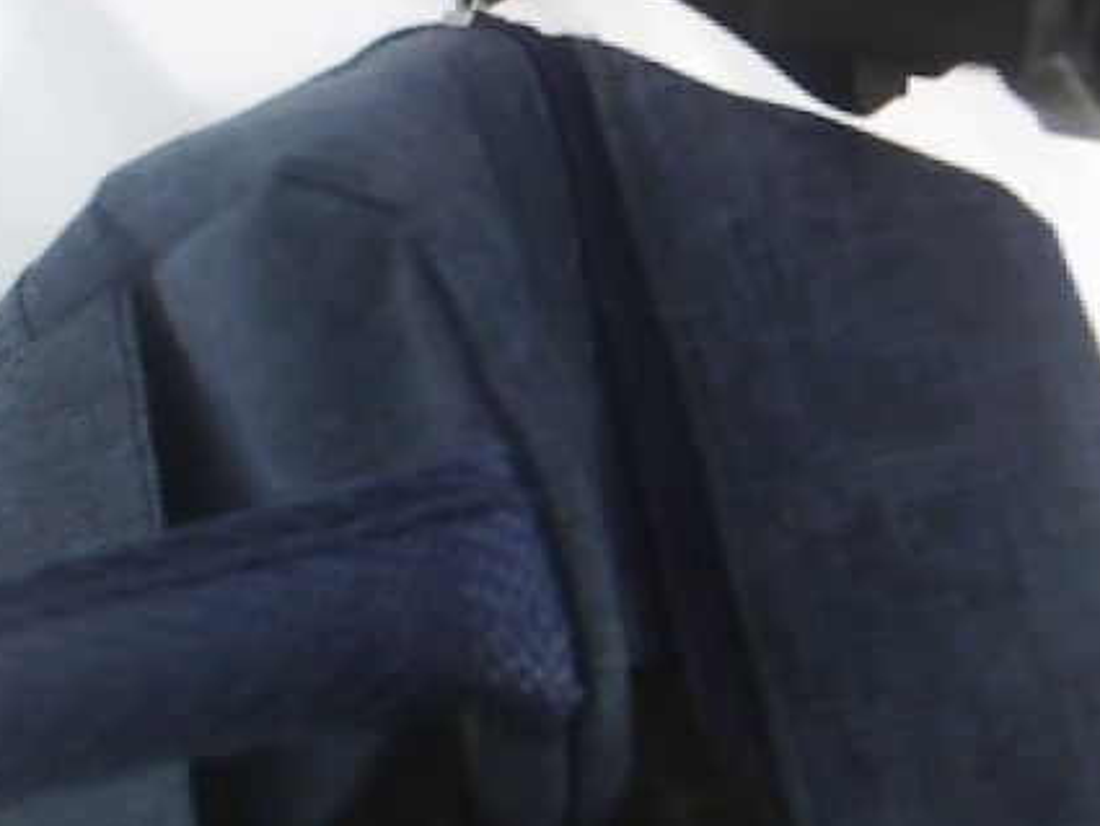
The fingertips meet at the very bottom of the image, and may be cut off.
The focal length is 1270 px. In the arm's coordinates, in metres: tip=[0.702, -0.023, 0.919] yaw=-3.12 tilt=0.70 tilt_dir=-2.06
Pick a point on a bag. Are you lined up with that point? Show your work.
Bag: pixel (858, 493)
Spot straight below the gripper: (254, 756)
Error right in the picture ≈ 0.015 m
Error up in the picture ≈ 0.026 m
Picture right, in the arm's axes = (cos(yaw), sin(yaw)) = (cos(-3.12), sin(-3.12)) = (-1.000, -0.022)
Picture up, in the arm's axes = (-sin(yaw), cos(yaw)) = (0.022, -1.000)
Move = error right × picture right + error up × picture up = 0.015 × (-1.000, -0.022) + 0.026 × (0.022, -1.000) = (-0.014, -0.026) m
Target = tip + move = (0.702, -0.023) + (-0.014, -0.026) = (0.688, -0.049) m
Length of the move = √((-0.014)² + (-0.026)²) = 0.030 m
Lined up (within 0.02 m)? 0.030 ≥ 0.02, so no
